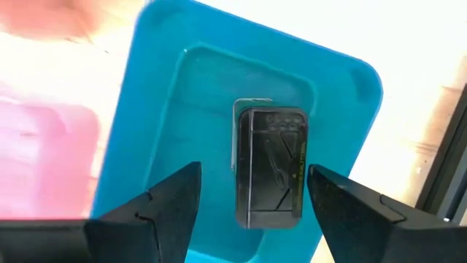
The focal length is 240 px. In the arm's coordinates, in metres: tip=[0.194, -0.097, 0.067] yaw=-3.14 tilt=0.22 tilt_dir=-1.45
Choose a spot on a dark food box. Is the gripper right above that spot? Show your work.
Dark food box: at (271, 167)
Going straight down, the gripper lands at: (256, 173)
Error right in the picture ≈ 0.006 m
Error up in the picture ≈ 0.004 m
Picture right, in the arm's axes = (cos(yaw), sin(yaw)) = (cos(-3.14), sin(-3.14)) = (-1.000, -0.002)
Picture up, in the arm's axes = (-sin(yaw), cos(yaw)) = (0.002, -1.000)
Move = error right × picture right + error up × picture up = 0.006 × (-1.000, -0.002) + 0.004 × (0.002, -1.000) = (-0.006, -0.004) m
Goal = tip + move = (0.194, -0.097) + (-0.006, -0.004) = (0.188, -0.101) m
Distance to move = √((-0.006)² + (-0.004)²) = 0.007 m
Lined up (within 0.02 m)? 0.007 < 0.02, so yes
